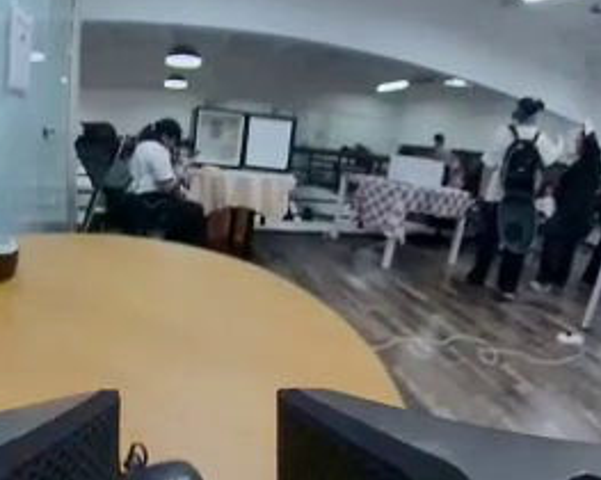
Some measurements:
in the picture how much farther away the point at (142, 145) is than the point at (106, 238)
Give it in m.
1.18 m

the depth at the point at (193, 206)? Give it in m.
2.26 m

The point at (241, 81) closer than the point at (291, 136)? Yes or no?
no

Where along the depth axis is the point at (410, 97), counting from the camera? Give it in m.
5.34 m

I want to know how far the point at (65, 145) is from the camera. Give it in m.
2.36 m

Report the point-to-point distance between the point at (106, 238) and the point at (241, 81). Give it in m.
4.40 m

